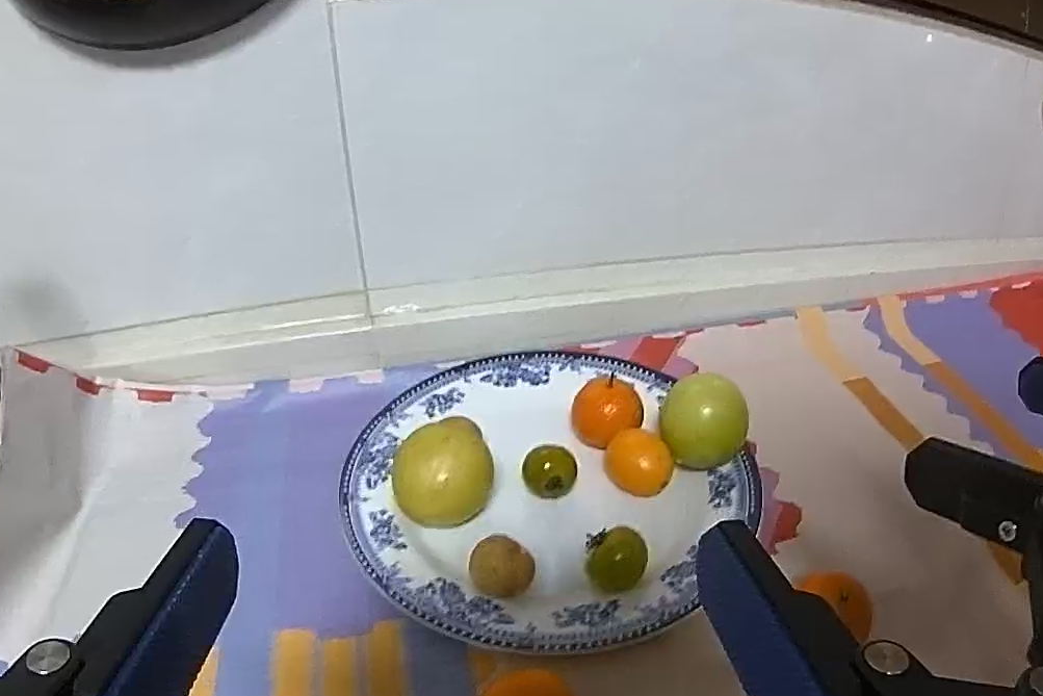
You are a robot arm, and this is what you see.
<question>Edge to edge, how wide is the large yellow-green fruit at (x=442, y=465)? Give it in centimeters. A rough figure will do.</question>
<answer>roughly 5 centimeters</answer>
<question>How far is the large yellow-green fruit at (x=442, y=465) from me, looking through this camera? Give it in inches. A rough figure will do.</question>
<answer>roughly 11 inches</answer>
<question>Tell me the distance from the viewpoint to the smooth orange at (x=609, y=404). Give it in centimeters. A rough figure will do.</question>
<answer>roughly 34 centimeters</answer>
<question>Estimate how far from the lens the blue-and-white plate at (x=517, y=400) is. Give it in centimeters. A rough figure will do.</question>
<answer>roughly 39 centimeters</answer>
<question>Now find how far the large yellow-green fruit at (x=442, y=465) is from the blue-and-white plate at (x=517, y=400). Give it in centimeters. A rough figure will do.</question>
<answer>roughly 11 centimeters</answer>
